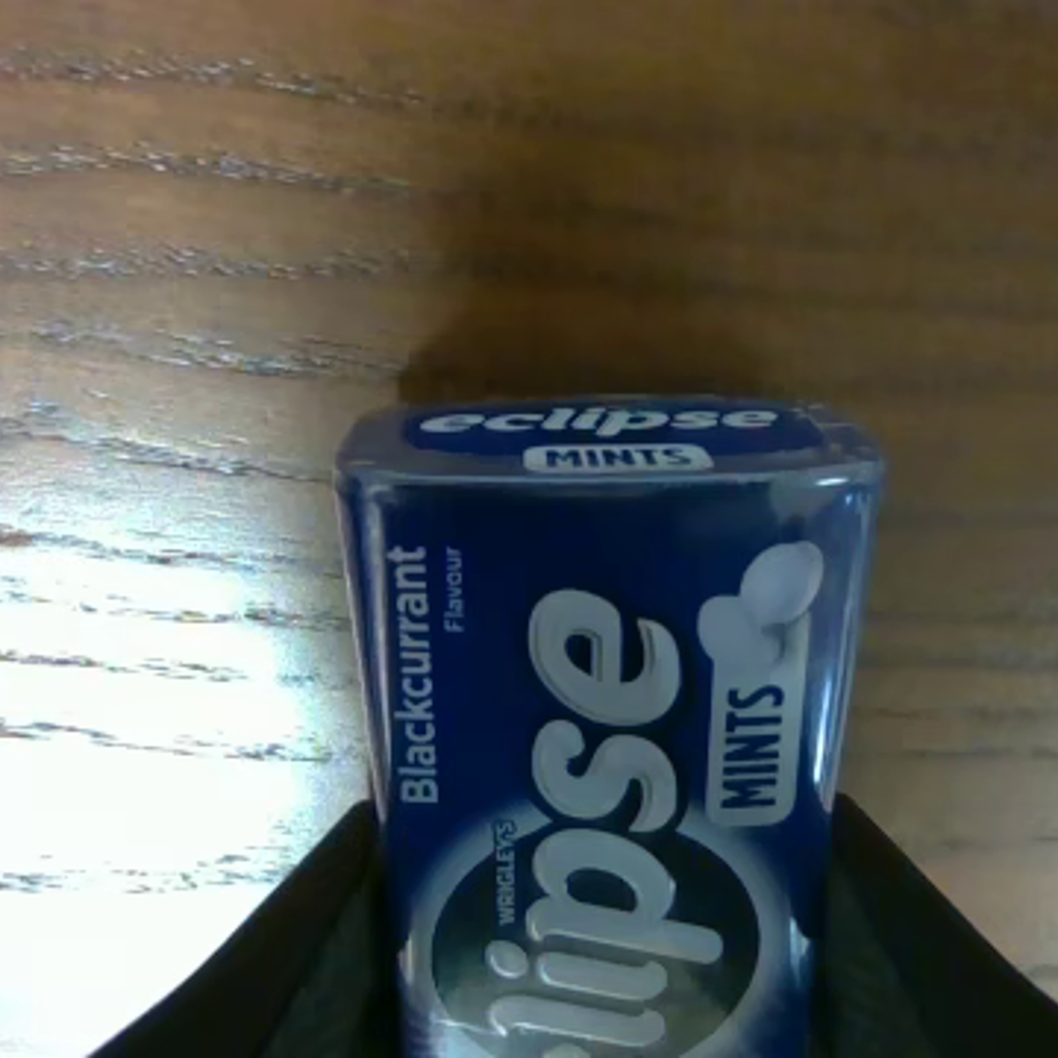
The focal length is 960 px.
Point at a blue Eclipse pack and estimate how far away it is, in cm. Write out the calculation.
Location: (612, 542)
Edge pixels: (368, 727), (841, 727)
Apparent span = 841 - 368 = 473 px
Actual span ≈ 3.5 cm
Distance from the camera = focal length · actual span / apparent span = 960 · 3.5 / 473 = 7.1 cm
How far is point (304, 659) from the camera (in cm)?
9.2
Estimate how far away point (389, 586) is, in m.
0.066
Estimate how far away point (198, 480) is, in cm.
8.5
